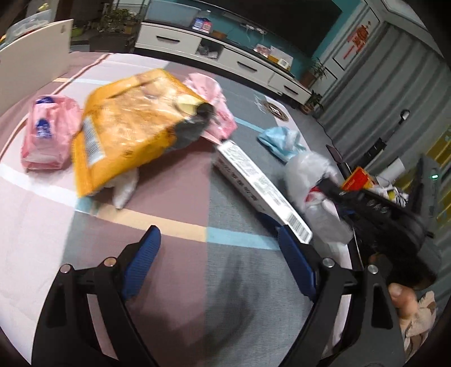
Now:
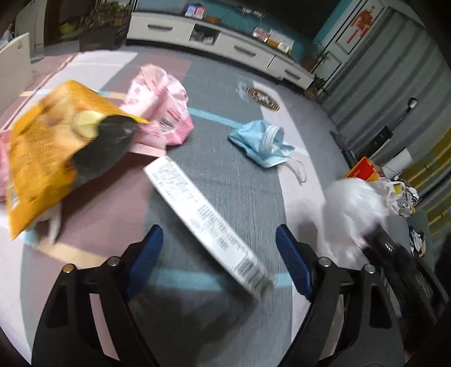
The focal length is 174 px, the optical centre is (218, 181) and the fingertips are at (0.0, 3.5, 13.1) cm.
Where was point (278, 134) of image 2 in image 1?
[297, 137]
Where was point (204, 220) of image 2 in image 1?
[264, 186]
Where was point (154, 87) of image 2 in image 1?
[204, 92]
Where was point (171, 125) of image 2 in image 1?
[218, 123]
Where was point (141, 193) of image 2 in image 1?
[202, 172]
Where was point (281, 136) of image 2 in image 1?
[298, 139]
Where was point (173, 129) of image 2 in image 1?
[220, 127]
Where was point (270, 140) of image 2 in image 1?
[292, 141]
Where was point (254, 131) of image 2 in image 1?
[278, 133]
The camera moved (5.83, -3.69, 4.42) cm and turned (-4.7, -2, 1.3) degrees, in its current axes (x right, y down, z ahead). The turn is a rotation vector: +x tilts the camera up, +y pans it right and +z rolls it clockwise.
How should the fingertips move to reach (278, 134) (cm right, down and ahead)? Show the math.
Match in image 1: (297, 137)
Lens distortion: too large to triangulate
Depth ≈ 19.9 cm
Right of the camera ≈ 7.3 cm
Down from the camera ≈ -5.8 cm
Offset = (right, down, depth) − fingertips = (7.3, -5.8, 19.9) − (0.0, 3.5, 13.1) = (7.3, -9.3, 6.8) cm
Between the fingers? no
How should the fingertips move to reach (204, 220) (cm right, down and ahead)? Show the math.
Match in image 1: (264, 186)
Lens distortion: small
Without the rotation = (264, 186) rotated by (4.7, 2, -1.3) degrees = (271, 171)
Disparity in x = 271 − 204 = 67 px
Pixels from centre = 271 − 218 = 53 px
Depth = (focal length × move right − pixels from centre × move ahead) / disparity = (174 × 5.83 − 53 × 4.42) / 67 = (1014.42 − 234.26) / 67 = 780.16 / 67 = 11.6 cm
Right of the camera = (x − centre x) × depth / focal length = (204 − 218) × 11.6 / 174 = -0.9 cm
Down from the camera = (y − centre y) × depth / focal length = (220 − 181) × 11.6 / 174 = 2.6 cm
Offset = (right, down, depth) − fingertips = (-0.9, 2.6, 11.6) − (0.0, 3.5, 13.1) = (-0.9, -0.9, -1.5) cm
Between the fingers? maybe
